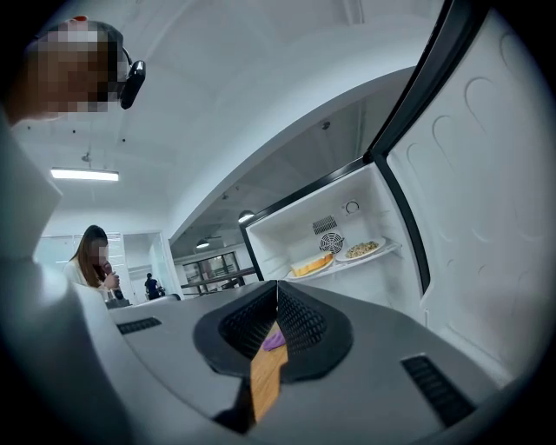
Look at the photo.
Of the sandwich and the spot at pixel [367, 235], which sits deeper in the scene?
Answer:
the spot at pixel [367, 235]
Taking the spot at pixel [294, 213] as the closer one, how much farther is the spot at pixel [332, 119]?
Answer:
5.9 feet
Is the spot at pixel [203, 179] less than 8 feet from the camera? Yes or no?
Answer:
yes
